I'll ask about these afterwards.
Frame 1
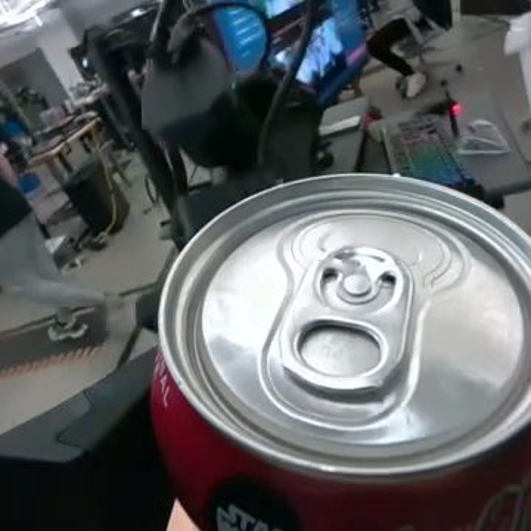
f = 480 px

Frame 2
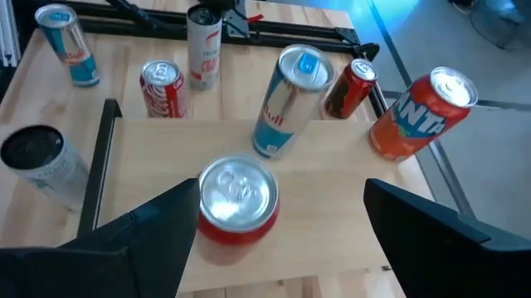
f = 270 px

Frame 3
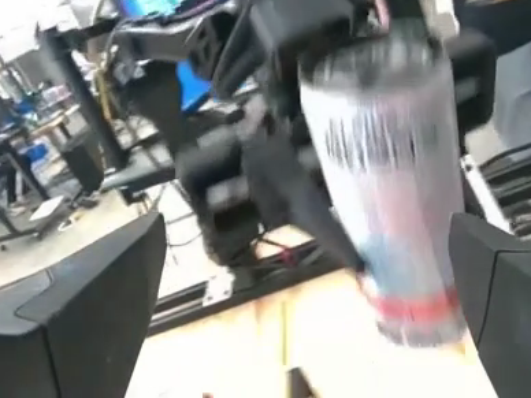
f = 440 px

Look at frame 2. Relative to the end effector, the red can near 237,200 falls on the left.
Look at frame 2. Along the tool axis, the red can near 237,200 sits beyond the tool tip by 5.9 cm.
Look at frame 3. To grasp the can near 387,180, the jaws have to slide right.
